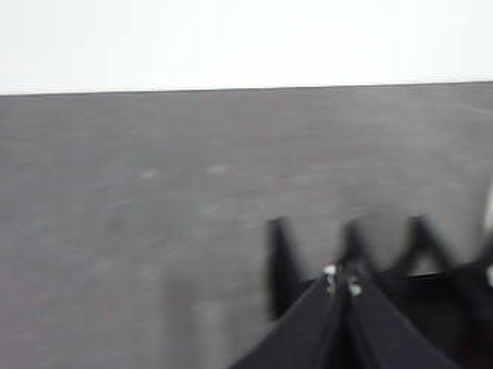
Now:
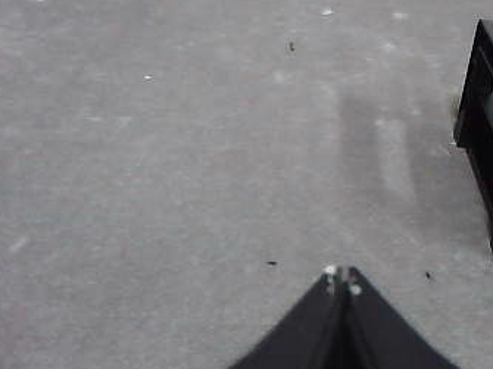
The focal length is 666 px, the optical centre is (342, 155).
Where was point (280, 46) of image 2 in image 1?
[102, 226]
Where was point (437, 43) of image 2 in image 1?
[251, 198]
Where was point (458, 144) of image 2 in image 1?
[269, 318]
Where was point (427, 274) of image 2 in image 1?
out of view
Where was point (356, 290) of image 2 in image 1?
on the gripper
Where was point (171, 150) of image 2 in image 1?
out of view
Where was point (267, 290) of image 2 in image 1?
out of view
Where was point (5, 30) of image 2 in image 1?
out of view
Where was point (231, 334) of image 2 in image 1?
out of view
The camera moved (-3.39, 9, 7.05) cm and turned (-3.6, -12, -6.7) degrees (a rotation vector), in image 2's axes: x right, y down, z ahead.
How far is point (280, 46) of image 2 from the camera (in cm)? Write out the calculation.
Same point in image 1: (102, 226)
Lens distortion: small
With the camera's turn undone = (102, 226) rotated by (3.6, 12, 6.7) degrees = (247, 162)
Parallax in y = 162 − 46 = 116 px
Pixels from centre = 162 − 155 = 7 px
Depth = (focal length × move down − pixels from centre × move ahead) / parallax = (666 × 9 − 7 × 7.05) / 116 = (5994 − 49.35) / 116 = 5944.65 / 116 = 51.2 cm
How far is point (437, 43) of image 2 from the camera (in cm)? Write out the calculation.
Same point in image 1: (251, 198)
Lens distortion: small
With the camera's turn undone = (251, 198) rotated by (3.6, 12, 6.7) degrees = (389, 153)
Parallax in y = 153 − 43 = 110 px
Pixels from centre = 153 − 155 = -2 px
Depth = (focal length × move down − pixels from centre × move ahead) / parallax = (666 × 9 − (-2) × 7.05) / 110 = (5994 − (-14.1)) / 110 = 6008.1 / 110 = 54.6 cm
